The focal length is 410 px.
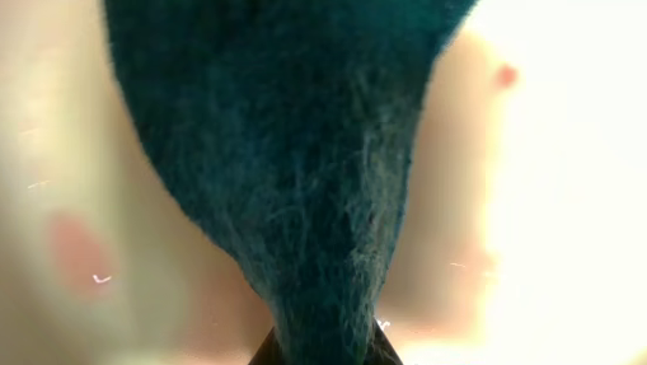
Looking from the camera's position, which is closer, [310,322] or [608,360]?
[310,322]

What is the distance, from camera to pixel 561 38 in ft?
0.323

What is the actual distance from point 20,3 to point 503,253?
0.135 m

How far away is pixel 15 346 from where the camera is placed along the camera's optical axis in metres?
0.107

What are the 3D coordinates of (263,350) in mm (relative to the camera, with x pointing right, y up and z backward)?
(-11, -30, -73)

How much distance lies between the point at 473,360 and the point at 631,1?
0.096 meters

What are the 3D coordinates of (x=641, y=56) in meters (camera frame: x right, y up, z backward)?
(0.077, 0.030, -0.098)

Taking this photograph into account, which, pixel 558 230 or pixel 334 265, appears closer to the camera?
pixel 334 265

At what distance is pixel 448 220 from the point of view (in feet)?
0.346

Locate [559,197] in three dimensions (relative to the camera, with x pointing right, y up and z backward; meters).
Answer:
(0.061, -0.004, -0.105)

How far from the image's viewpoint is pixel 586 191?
10.5 centimetres

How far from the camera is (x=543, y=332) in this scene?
0.110 metres

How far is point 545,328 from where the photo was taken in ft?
0.361

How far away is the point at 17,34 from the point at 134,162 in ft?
0.137

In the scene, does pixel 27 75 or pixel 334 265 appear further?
pixel 27 75

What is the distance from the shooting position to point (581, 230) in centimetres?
10.7

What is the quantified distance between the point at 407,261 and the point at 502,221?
0.027 metres

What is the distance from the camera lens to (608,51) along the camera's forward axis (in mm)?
99

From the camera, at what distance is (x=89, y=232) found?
10.6 centimetres

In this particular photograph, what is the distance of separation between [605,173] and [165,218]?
11.2 centimetres

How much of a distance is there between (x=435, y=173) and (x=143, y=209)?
74mm
